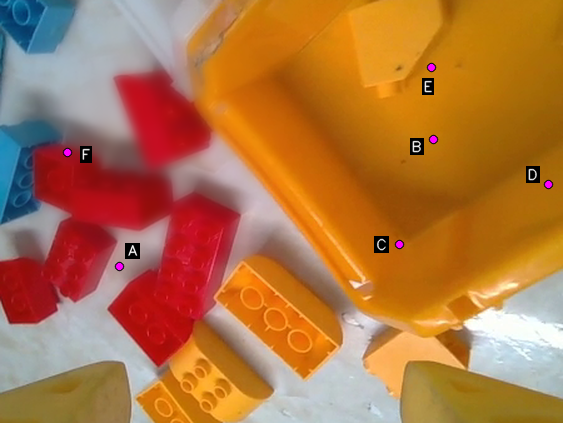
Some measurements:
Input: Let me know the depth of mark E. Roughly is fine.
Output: 200 mm
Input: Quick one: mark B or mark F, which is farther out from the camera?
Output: Mark F
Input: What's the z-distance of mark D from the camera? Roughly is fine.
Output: 167 mm
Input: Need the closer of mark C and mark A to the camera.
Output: Mark C
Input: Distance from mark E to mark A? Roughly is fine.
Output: 222 mm
